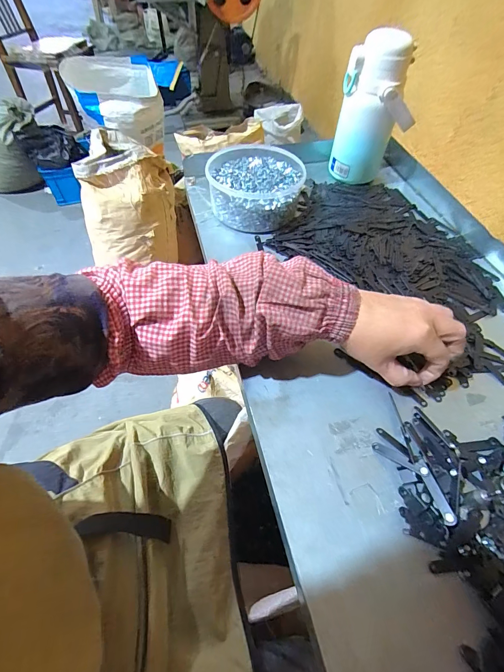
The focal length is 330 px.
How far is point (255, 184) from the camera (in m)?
0.499
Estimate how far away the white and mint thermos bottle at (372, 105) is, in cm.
52.9
